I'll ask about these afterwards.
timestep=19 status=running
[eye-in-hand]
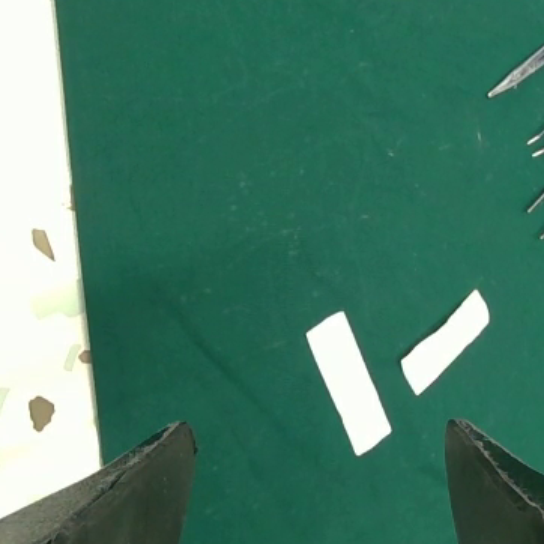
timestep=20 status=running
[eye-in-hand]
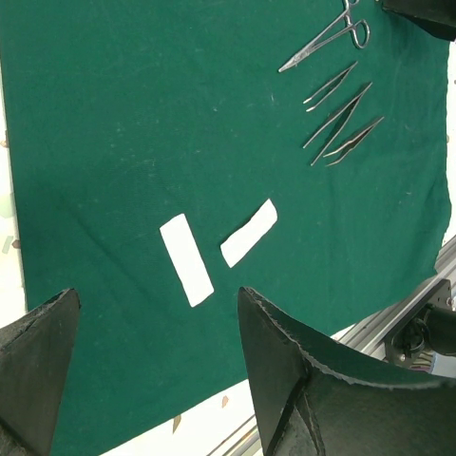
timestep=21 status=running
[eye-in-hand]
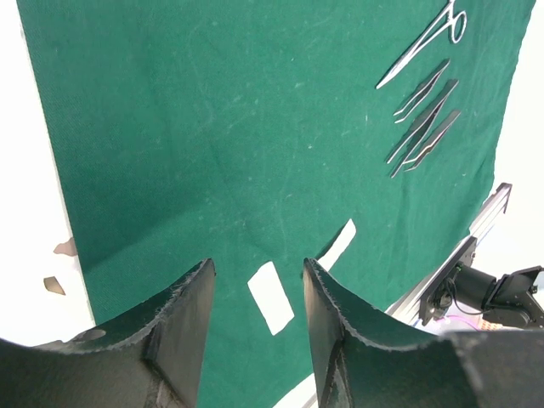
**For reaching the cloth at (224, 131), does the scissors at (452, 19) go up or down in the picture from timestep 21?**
Down.

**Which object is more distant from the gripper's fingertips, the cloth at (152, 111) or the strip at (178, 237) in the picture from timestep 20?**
The cloth.

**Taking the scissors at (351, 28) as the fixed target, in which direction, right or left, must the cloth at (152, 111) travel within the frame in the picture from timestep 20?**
Right.

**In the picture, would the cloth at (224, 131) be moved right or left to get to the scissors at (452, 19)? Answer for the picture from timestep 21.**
Right.

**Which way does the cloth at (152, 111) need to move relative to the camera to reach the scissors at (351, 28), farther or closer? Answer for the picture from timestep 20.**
Farther.

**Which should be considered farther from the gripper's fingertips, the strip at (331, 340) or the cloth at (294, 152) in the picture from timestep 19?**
The cloth.

